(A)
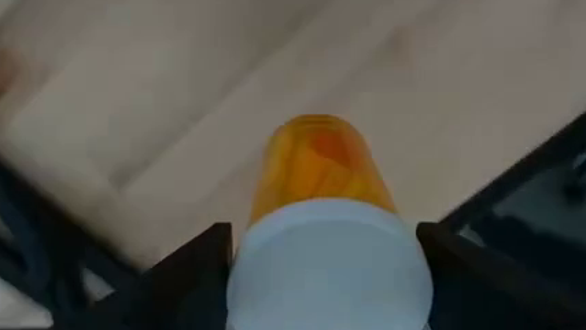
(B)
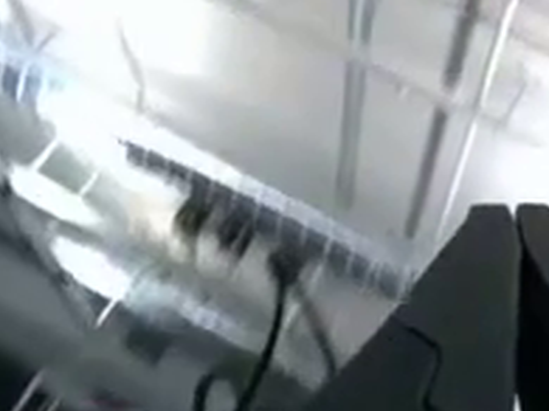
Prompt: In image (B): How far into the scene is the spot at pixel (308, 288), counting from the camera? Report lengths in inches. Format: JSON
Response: {"answer_in": 121.1}

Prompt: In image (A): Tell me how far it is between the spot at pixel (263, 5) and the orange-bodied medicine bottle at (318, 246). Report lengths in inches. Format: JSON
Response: {"answer_in": 9.6}

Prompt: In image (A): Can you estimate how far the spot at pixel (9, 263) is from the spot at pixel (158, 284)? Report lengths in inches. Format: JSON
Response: {"answer_in": 13.5}

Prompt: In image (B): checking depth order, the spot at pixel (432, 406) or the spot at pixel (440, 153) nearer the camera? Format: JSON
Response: {"answer": "spot at pixel (432, 406)"}

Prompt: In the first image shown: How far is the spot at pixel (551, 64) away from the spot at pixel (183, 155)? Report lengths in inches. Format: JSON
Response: {"answer_in": 11.2}

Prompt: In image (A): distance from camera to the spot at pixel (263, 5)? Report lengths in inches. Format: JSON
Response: {"answer_in": 11.8}

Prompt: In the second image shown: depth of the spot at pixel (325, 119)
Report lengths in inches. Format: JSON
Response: {"answer_in": 103.4}

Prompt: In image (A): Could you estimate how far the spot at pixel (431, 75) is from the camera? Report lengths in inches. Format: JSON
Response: {"answer_in": 12.9}

